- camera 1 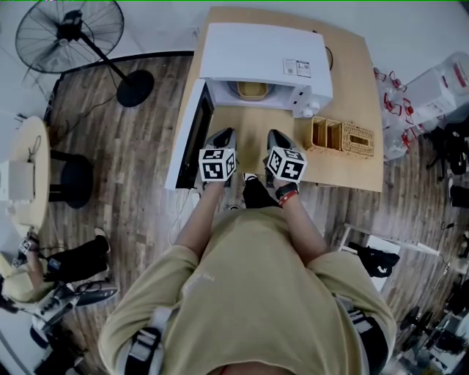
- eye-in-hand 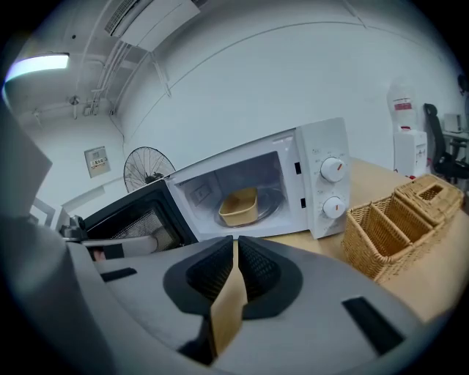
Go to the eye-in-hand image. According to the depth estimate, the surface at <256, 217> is 30.0cm from the camera.
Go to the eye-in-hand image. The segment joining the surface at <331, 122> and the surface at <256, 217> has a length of 27.5cm.
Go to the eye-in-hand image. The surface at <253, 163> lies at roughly 48.8cm from the camera.
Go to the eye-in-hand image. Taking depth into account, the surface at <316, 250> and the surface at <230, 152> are 29.2cm apart.
